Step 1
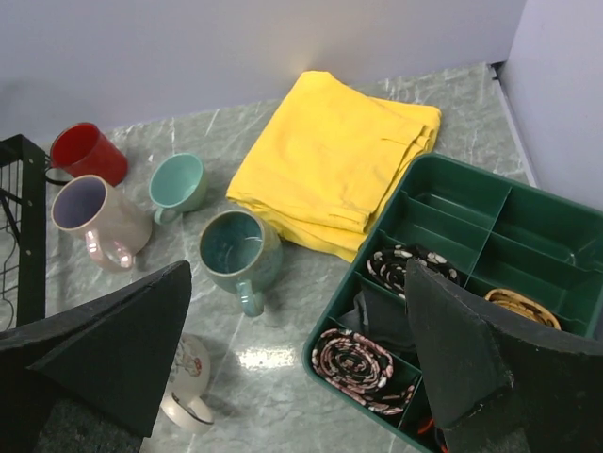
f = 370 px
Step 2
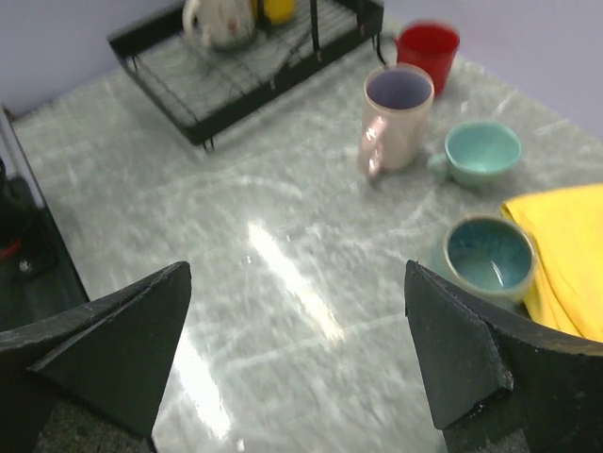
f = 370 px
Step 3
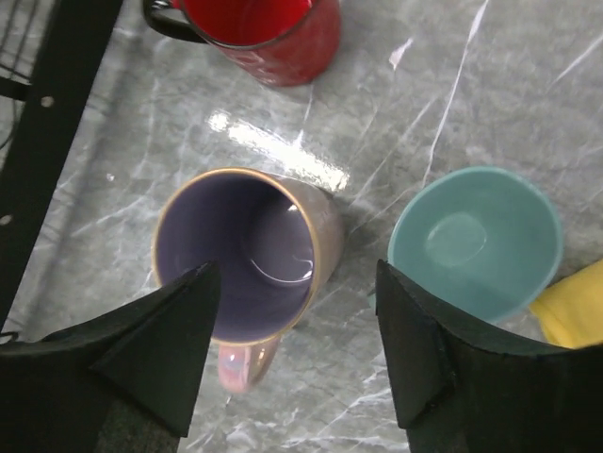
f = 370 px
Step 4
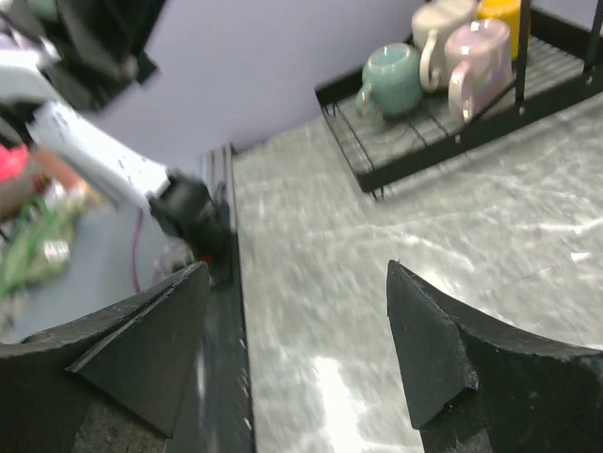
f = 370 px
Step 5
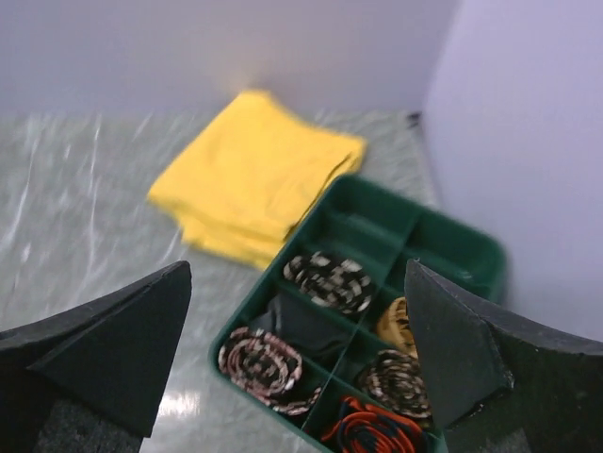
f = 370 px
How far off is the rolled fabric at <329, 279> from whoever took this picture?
Approx. 43.8 cm.
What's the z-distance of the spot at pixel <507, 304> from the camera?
Approx. 45.3 cm.
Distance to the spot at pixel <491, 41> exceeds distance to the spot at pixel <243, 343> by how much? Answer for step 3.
Approx. 7.7 cm.
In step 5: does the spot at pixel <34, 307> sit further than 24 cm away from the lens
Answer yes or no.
Yes.
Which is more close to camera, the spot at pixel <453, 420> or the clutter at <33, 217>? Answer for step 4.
The spot at pixel <453, 420>.
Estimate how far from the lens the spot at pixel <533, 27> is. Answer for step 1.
Approx. 51.9 cm.
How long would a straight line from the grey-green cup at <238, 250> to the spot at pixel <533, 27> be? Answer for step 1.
Approx. 52.6 cm.
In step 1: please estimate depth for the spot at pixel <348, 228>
Approx. 48.7 cm.
